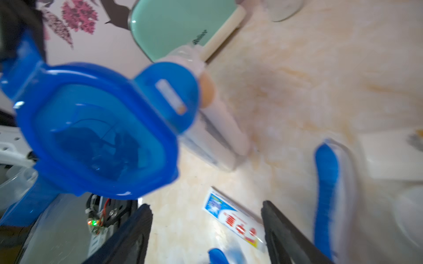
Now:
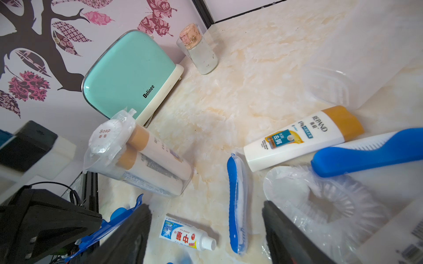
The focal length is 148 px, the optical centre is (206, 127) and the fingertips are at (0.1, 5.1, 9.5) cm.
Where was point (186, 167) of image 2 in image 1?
[244, 140]
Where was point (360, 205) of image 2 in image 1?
out of view
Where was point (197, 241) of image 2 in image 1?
[259, 240]
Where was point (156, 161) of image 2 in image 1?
[215, 125]
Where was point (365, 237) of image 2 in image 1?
out of view
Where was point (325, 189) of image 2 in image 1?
out of view
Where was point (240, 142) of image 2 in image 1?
[339, 126]
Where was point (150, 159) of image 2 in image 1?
[209, 122]
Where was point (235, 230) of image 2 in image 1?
[328, 253]
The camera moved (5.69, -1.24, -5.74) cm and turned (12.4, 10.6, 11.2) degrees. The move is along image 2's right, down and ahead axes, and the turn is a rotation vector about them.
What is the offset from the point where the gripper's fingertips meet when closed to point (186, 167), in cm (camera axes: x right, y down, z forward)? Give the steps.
Same point in image 1: (244, 140)
Lens distortion: small
With the camera's turn undone = (244, 140) rotated by (-12.4, -10.6, -11.2) degrees = (222, 167)
Shift in x = 222 - 186 = 36 px
Pixels from centre = 222 - 206 = 16 px
Depth = (focal length · move right - pixels from centre · move ahead) / shift = (148 · 5.69 - 16 · (-5.74)) / 36 = (842.12 - (-91.84)) / 36 = 933.96 / 36 = 25.9 cm
Right of the camera ≈ -3.4 cm
Down from the camera ≈ 6.7 cm
From the fingertips = (right, down, depth) - fingertips = (-3.4, 6.7, 25.9) - (0.1, 5.1, 9.5) = (-3.5, 1.6, 16.4) cm
Between the fingers? no
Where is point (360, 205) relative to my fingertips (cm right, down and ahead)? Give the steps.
Same point in image 1: out of view, so can't triangulate
Depth by eye ≈ 12.8 cm
Right of the camera ≈ 13.3 cm
Down from the camera ≈ 6.3 cm
From the fingertips = (right, down, depth) - fingertips = (13.3, 6.3, 12.8) - (0.1, 5.1, 9.5) = (13.2, 1.2, 3.3) cm
Between the fingers? no
